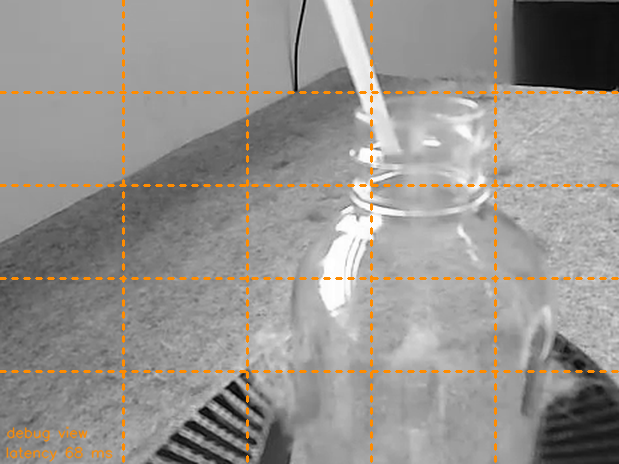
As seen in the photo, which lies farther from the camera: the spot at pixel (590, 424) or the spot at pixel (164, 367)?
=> spot at pixel (164, 367)
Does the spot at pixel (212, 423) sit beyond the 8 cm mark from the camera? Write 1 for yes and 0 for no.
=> 1
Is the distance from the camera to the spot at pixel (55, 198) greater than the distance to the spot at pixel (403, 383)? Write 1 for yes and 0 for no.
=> 1
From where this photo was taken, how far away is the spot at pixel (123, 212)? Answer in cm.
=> 50.2
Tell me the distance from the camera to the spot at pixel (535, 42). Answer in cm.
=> 122.1
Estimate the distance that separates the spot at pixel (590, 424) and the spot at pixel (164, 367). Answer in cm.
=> 26.7
